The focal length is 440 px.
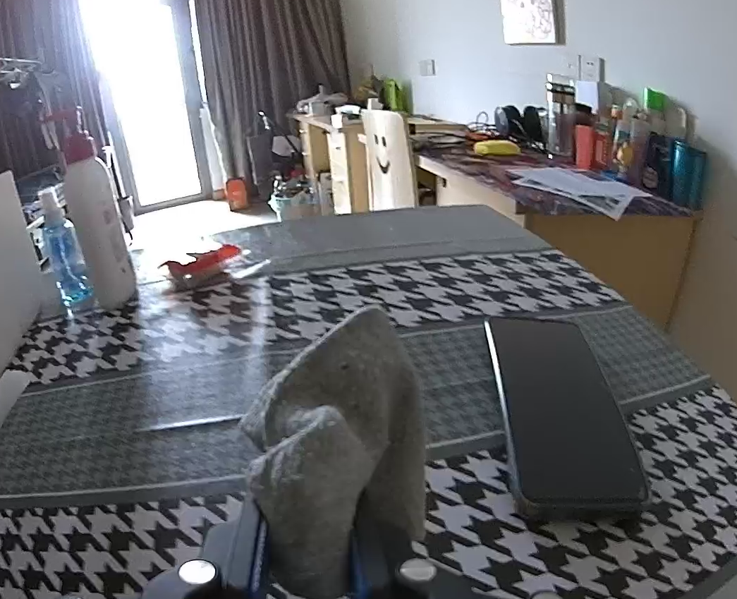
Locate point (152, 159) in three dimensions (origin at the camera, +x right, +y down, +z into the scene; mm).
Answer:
(-1858, -1338, 3417)

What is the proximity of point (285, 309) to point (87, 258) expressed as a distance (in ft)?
0.636

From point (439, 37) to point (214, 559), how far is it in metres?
2.255

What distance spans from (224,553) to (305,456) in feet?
0.097

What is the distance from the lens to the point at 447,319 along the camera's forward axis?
327 millimetres

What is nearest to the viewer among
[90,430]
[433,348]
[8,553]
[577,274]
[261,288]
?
[8,553]

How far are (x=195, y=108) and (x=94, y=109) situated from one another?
88.7cm

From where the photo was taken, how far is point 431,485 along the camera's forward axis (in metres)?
0.191

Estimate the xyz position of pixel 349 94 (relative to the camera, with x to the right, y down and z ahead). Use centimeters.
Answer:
(-10.5, -177.6, 344.7)

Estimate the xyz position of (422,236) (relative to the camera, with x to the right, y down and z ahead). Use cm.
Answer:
(6.2, -7.1, 48.5)

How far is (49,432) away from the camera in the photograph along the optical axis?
0.215 m

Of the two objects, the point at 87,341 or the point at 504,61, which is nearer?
the point at 87,341

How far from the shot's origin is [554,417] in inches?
8.34

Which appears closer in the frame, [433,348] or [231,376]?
[231,376]

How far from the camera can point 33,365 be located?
28.4 cm

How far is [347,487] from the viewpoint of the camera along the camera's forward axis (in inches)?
3.69

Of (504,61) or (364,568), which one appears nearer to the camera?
(364,568)

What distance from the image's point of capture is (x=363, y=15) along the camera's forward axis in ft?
8.855

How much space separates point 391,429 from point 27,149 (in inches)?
165.21

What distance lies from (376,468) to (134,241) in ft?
10.732

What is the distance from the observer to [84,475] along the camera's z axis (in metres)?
0.188

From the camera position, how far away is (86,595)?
125 millimetres

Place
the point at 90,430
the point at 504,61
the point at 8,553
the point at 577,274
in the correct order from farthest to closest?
the point at 504,61 → the point at 577,274 → the point at 90,430 → the point at 8,553
